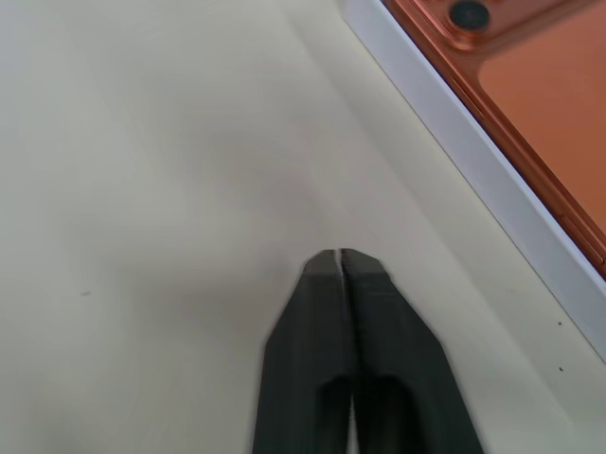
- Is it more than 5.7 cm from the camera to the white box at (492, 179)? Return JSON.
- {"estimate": true}
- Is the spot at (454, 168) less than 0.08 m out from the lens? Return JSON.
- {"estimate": false}
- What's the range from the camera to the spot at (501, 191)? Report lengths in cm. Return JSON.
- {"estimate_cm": 11.8}
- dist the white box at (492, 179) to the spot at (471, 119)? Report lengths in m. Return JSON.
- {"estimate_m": 0.020}
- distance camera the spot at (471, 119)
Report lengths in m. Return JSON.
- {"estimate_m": 0.116}
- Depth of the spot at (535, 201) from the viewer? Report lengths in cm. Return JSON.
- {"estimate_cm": 11.0}
